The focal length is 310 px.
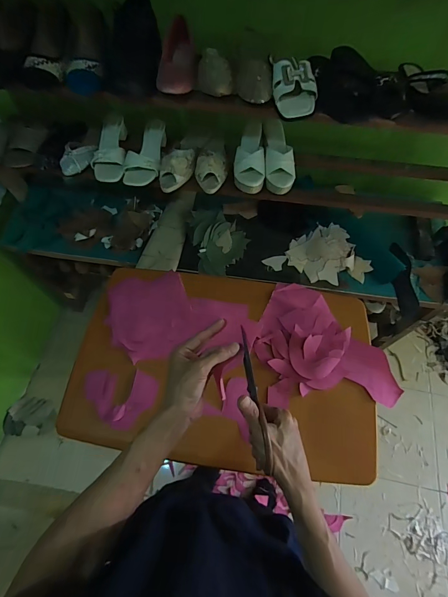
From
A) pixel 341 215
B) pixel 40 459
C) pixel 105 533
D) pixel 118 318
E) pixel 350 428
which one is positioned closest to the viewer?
pixel 105 533

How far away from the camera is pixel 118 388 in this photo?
0.742 m

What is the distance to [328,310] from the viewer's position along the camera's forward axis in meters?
0.847

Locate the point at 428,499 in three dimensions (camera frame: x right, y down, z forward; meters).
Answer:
(0.811, 0.798, 1.236)

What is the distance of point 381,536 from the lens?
1.185 m

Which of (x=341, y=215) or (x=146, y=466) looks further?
(x=341, y=215)

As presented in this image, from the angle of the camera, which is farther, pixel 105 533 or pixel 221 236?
pixel 221 236

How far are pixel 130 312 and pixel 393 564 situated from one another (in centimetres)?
132.8

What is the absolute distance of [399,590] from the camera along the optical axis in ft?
3.673

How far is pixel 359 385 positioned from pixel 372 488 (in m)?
0.767

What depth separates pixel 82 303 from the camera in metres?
1.512

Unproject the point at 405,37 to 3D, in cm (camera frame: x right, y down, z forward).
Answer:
(48.4, -69.5, 82.9)

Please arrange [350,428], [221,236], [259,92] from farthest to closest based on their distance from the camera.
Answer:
[221,236] > [350,428] > [259,92]

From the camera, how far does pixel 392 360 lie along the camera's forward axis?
1462mm

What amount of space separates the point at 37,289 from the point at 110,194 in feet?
1.687

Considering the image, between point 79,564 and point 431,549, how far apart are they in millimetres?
1409

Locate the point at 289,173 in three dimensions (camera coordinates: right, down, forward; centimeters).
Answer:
(17.5, -33.2, 82.8)

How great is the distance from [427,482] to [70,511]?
4.734 ft

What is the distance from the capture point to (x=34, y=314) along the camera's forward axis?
1.313 m

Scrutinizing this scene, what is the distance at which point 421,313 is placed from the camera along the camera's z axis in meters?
1.123

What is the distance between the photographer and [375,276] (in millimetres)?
1006

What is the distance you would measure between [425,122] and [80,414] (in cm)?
96.6

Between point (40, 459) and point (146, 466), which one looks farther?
point (40, 459)
